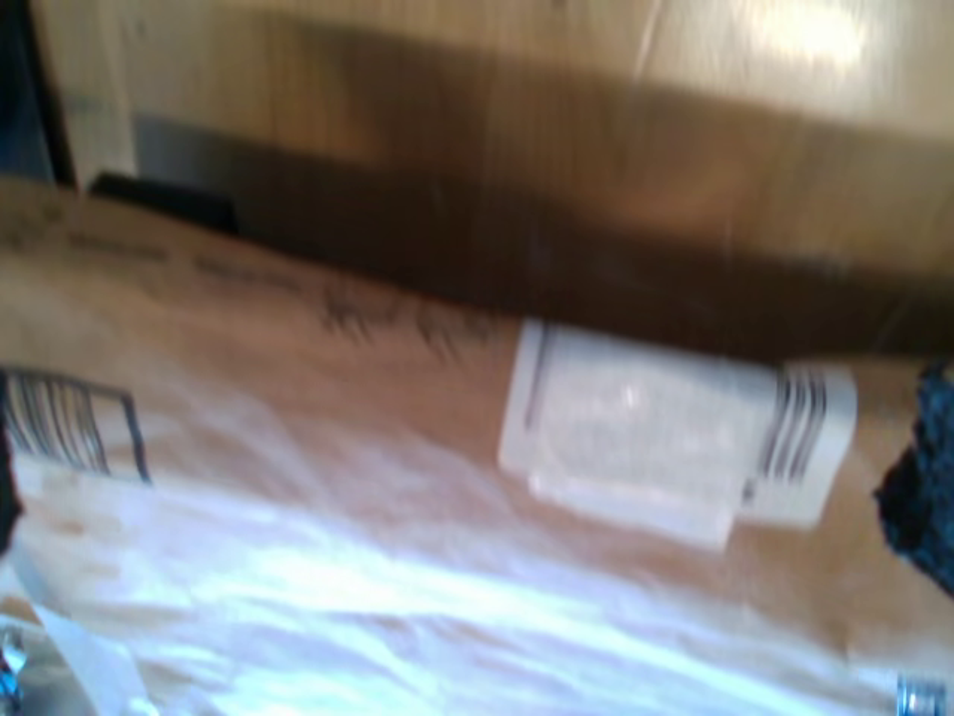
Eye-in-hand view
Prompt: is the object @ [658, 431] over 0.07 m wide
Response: No

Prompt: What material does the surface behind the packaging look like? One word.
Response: Wood

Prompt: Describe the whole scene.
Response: A blurry close-up shows brown, wrinkled paper-like packaging with a white label bearing dark bars and another barcode-like marking at the left. Behind it is a shiny wooden surface with a dark shadow across it. Dark, rough-textured gripper tips show at the left and right edges.

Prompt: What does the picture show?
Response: It shows brown paper-like packaging with a white label in front of a wooden surface.

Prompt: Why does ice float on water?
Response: Ice is less dense than liquid water because its molecules spread out as they freeze.

